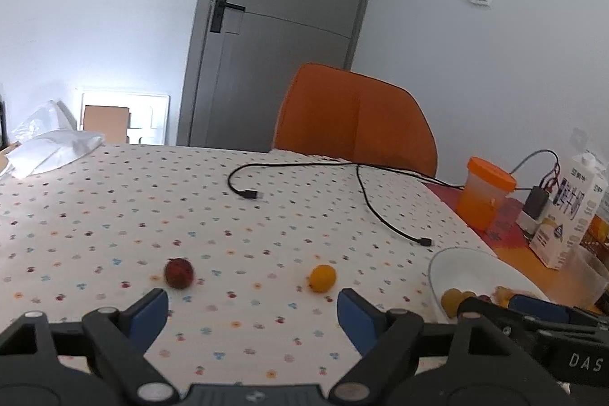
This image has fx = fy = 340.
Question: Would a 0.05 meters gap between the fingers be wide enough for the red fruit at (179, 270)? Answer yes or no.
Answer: yes

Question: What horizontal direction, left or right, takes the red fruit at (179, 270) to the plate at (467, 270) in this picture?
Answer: right

